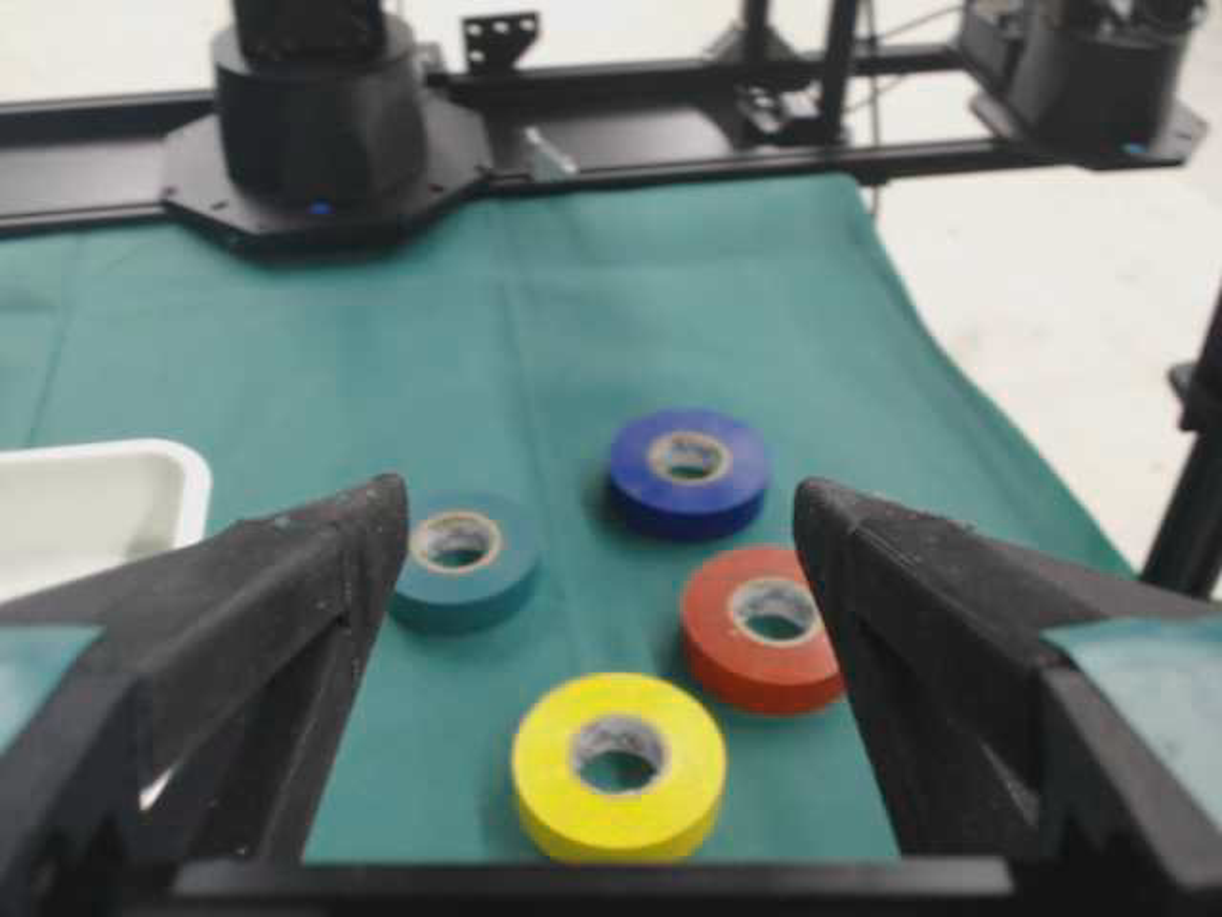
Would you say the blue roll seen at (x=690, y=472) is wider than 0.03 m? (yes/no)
yes
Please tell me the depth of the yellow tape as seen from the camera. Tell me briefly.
0.415 m.
